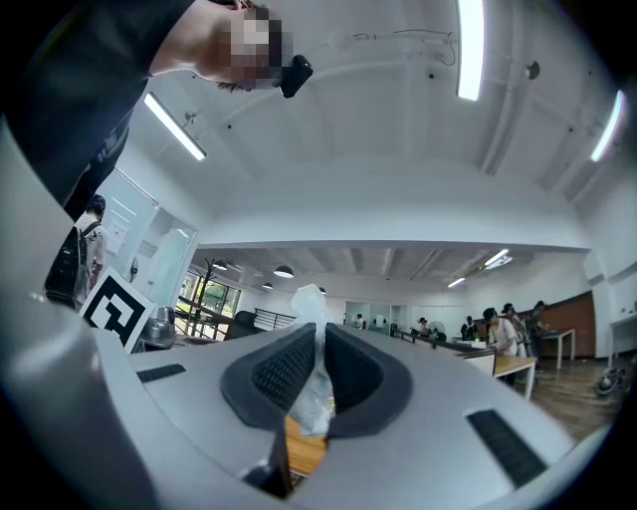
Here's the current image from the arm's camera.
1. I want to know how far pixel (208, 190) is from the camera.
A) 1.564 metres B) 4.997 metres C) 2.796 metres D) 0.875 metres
C)
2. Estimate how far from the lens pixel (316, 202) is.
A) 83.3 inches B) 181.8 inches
A)
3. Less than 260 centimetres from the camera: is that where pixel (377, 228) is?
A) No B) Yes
B)
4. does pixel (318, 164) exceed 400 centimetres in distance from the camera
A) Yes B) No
B)
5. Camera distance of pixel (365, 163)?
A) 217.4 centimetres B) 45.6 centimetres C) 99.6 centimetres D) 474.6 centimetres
A)
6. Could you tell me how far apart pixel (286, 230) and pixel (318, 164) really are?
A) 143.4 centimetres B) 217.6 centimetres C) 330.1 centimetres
A)
